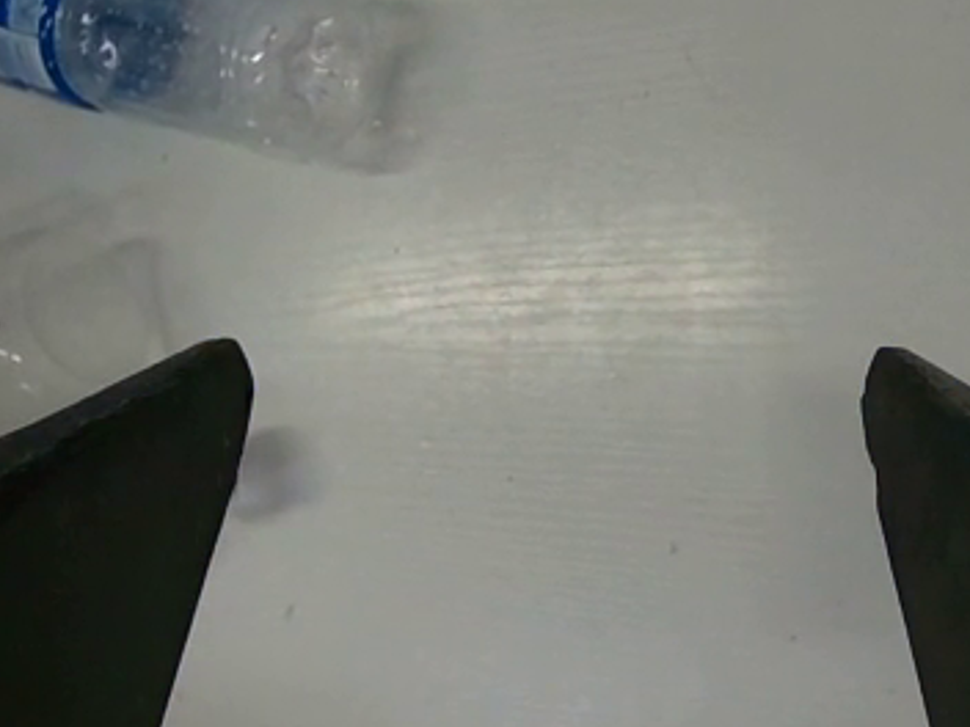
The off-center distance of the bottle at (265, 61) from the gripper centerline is 10 centimetres left.
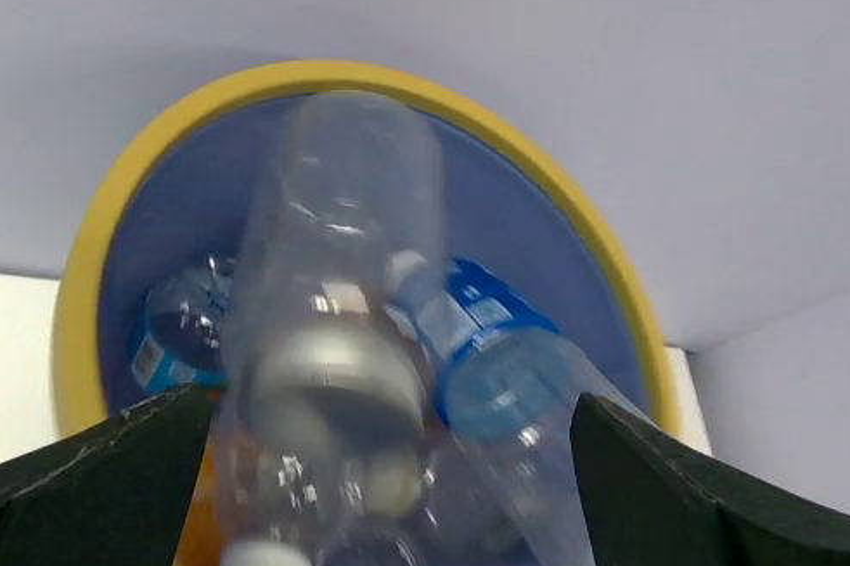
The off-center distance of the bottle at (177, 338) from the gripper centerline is 10 centimetres left.
